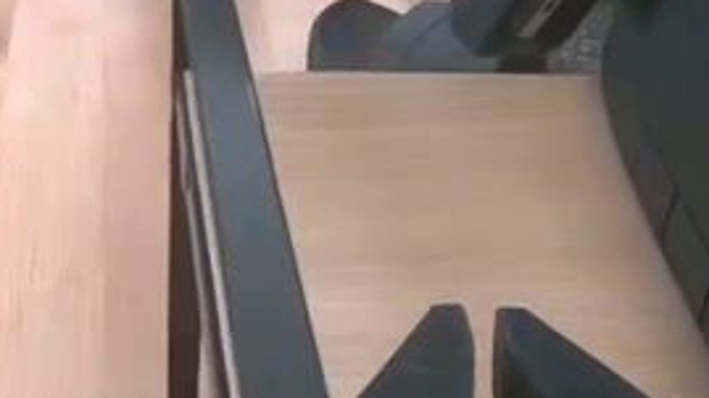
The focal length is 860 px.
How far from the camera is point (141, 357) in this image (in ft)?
1.08

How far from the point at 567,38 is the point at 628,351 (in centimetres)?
12.9

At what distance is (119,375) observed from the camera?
1.056 ft

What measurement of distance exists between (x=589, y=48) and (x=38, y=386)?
223mm

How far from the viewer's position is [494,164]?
8.22 inches

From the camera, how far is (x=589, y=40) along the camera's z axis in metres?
0.26

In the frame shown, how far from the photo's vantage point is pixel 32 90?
1.458 ft

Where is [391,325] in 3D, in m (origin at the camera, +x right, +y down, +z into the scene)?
(0.007, 0.024, 0.166)

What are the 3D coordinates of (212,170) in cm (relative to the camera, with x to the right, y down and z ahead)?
(-2.4, -0.5, 14.7)

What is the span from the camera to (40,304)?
0.34 m

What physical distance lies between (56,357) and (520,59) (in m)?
0.20

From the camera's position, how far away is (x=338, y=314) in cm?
16.6

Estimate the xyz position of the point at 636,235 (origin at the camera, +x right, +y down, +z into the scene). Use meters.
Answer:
(0.066, 0.009, 0.196)

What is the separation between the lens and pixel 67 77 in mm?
457

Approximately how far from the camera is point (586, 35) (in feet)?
0.87
